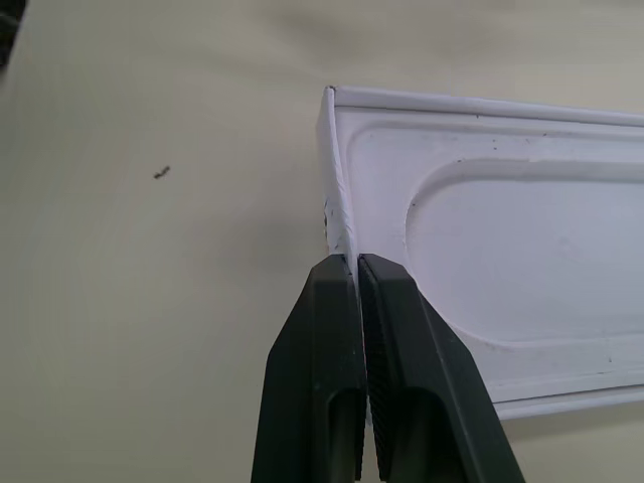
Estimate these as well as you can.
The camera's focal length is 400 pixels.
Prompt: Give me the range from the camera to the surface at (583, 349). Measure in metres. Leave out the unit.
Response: 0.108

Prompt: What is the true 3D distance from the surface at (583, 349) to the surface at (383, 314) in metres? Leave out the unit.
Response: 0.075

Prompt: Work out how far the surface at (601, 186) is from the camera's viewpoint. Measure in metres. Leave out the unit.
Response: 0.137

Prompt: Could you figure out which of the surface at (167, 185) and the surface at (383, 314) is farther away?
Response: surface at (167, 185)

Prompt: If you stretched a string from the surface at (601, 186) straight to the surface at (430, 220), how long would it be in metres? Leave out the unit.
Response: 0.070

